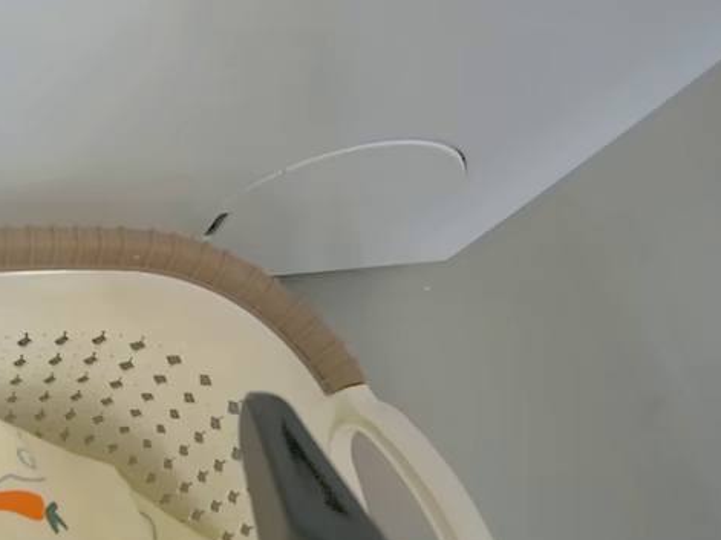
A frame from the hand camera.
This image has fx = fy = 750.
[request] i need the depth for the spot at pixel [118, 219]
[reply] 0.236m
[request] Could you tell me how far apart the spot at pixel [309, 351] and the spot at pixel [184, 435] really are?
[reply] 0.060m
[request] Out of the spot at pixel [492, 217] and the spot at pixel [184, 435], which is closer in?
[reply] The spot at pixel [184, 435]
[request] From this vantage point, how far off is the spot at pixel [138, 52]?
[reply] 0.165m
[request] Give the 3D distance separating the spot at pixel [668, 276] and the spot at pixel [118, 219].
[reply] 0.386m
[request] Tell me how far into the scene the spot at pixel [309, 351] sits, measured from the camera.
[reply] 0.208m
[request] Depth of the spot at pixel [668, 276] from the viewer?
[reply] 0.527m
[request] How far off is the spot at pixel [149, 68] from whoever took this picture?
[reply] 0.171m
